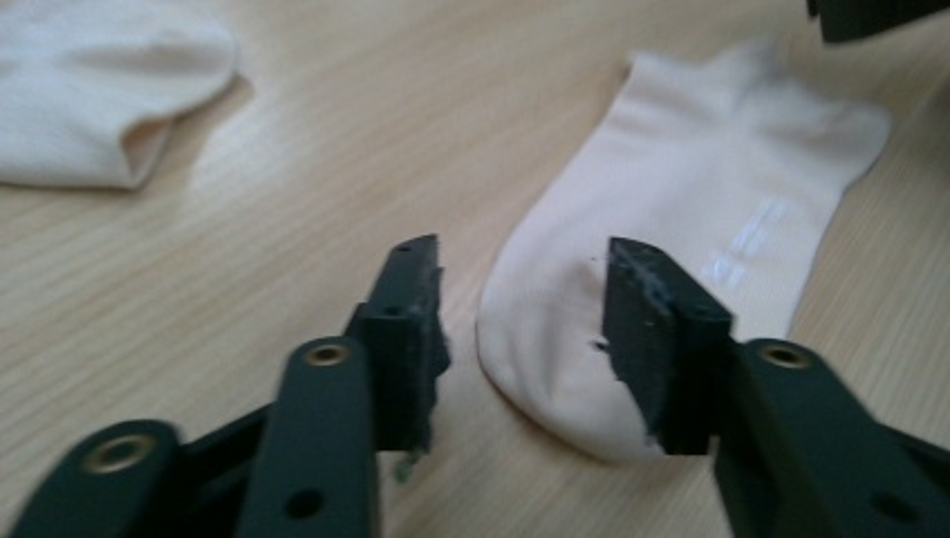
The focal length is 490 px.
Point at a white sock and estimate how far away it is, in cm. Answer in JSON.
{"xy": [720, 160], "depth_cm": 17.2}
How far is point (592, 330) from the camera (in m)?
0.129
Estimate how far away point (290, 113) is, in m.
0.169
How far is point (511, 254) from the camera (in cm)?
14.2
